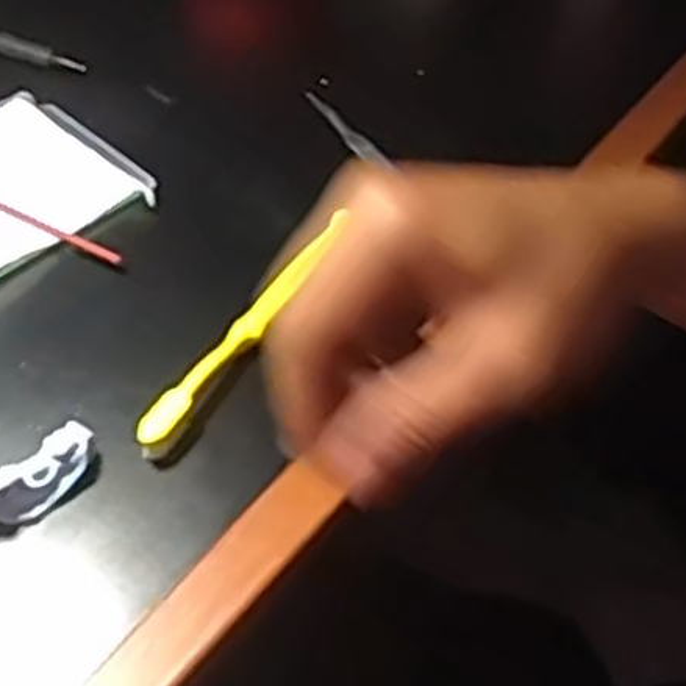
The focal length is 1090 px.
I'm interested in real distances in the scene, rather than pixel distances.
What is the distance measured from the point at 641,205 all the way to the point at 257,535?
0.549 feet

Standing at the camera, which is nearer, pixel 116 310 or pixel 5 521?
pixel 5 521

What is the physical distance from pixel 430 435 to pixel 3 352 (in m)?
0.200

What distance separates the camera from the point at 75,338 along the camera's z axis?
17.67 inches

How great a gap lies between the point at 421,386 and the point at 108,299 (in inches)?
7.49

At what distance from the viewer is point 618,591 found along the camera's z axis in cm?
133.4

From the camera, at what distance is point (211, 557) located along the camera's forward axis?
0.380m

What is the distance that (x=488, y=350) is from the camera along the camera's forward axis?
0.320 metres

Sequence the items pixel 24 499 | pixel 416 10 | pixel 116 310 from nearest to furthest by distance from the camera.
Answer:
pixel 24 499, pixel 116 310, pixel 416 10

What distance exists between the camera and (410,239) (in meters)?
0.319

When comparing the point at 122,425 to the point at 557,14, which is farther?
the point at 557,14

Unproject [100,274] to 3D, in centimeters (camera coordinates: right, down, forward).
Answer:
(-10.5, -3.0, 46.9)

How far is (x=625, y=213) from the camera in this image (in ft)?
1.105

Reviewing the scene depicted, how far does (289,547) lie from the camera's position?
0.376 metres

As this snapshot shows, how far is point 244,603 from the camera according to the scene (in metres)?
0.371

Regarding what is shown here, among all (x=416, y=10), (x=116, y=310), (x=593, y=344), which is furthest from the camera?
(x=416, y=10)

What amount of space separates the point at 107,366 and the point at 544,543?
3.229ft

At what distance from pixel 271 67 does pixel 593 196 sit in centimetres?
44.5

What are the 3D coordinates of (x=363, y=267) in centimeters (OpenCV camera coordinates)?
(0.6, -2.2, 32.1)

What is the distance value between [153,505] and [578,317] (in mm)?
174

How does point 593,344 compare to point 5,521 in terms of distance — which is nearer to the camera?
point 593,344

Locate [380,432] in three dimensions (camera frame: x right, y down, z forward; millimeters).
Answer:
(11, 25, 326)

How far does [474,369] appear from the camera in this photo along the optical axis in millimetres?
320
